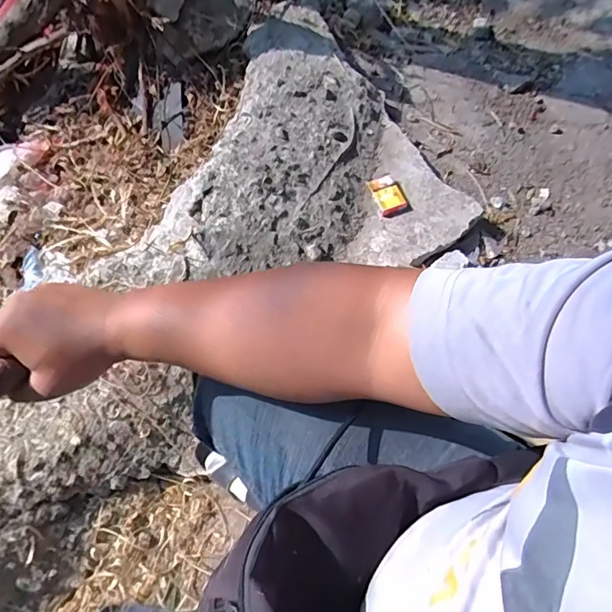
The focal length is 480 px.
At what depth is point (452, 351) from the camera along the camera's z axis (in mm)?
301

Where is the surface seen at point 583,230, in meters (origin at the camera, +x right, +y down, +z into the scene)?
(0.593, -0.160, 1.023)

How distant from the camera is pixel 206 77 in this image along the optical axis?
111.2 centimetres

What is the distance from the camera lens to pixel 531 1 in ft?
5.126

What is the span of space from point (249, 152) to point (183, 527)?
26.14 inches

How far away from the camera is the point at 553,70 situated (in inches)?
52.60

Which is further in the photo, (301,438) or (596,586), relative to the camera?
(301,438)

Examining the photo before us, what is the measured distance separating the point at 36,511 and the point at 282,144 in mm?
737

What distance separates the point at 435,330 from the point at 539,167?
0.986m

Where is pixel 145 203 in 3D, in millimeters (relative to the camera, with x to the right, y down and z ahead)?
(-343, -218, 1022)

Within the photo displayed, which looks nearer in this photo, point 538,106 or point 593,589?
point 593,589

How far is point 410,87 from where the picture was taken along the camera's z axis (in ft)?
3.987

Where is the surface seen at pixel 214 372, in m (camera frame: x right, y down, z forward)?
(-0.072, 0.052, 0.376)

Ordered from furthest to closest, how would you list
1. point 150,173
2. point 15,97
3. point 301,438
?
point 15,97
point 150,173
point 301,438

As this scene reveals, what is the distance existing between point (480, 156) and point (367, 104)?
0.946ft

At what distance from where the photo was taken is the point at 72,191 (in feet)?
3.472

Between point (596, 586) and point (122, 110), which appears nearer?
point (596, 586)

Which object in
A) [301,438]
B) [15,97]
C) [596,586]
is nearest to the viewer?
[596,586]

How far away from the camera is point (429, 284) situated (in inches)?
13.26

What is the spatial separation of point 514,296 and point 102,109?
3.795 ft

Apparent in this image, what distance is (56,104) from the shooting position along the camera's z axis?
1.205 metres

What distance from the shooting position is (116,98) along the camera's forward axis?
3.771 feet

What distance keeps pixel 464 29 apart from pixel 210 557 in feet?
4.996
